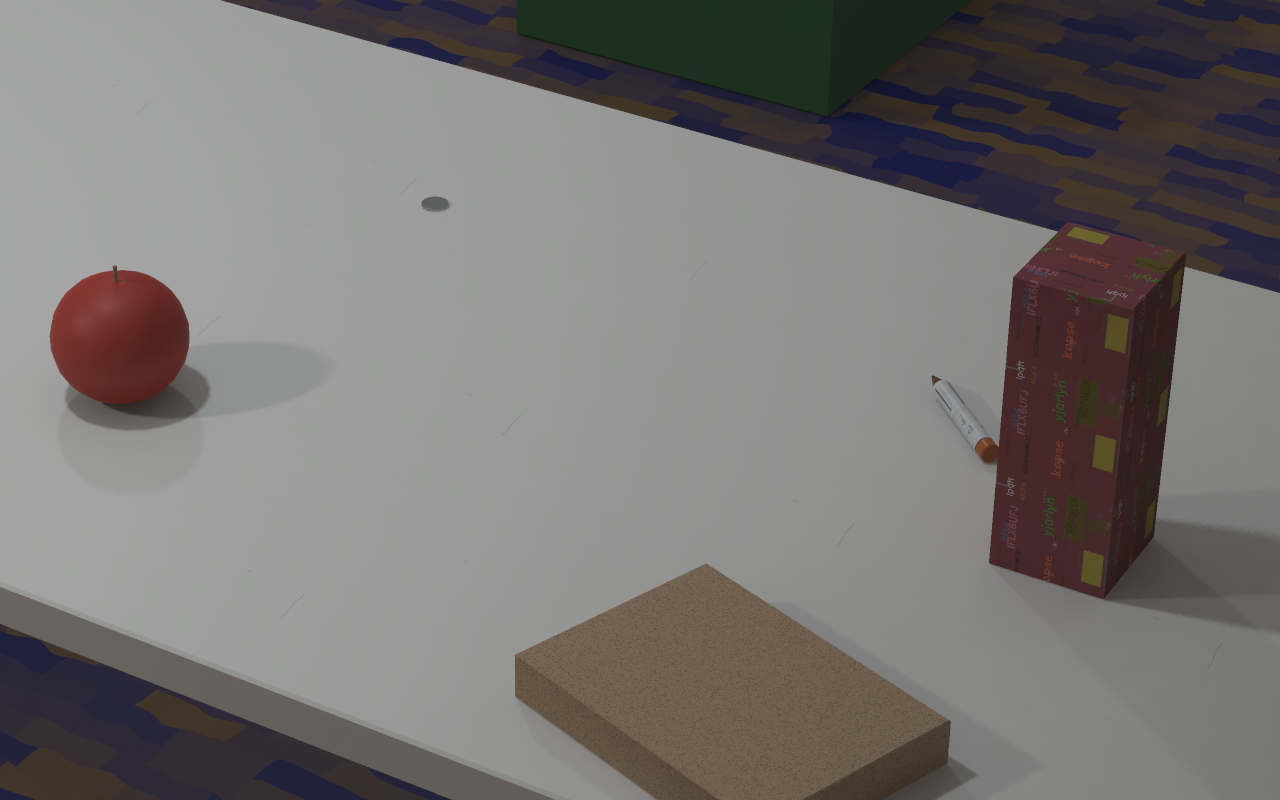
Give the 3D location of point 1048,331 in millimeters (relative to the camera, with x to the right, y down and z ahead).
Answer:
(220, -37, 1791)

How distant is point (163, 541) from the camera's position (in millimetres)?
1889

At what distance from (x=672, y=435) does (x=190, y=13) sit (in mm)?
693

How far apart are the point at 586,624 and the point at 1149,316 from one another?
34.4 cm

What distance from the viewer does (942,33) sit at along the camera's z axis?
406.5 cm

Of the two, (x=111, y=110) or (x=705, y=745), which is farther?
(x=111, y=110)

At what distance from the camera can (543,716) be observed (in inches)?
68.92

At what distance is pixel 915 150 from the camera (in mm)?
3792

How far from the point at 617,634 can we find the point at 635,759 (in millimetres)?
94

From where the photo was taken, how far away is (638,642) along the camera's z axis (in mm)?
1762

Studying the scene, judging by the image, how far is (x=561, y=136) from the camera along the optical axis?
233.5 cm

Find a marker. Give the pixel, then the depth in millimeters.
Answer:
(965,419), 1995 millimeters

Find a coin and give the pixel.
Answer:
(434, 204)

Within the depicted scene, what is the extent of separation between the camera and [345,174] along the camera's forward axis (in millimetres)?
2280

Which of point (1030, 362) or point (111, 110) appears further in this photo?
point (111, 110)

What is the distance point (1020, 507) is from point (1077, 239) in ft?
0.504

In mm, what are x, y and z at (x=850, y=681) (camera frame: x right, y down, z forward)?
(110, 147, 1735)

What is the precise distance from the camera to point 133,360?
6.473 ft

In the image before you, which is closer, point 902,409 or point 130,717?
point 902,409
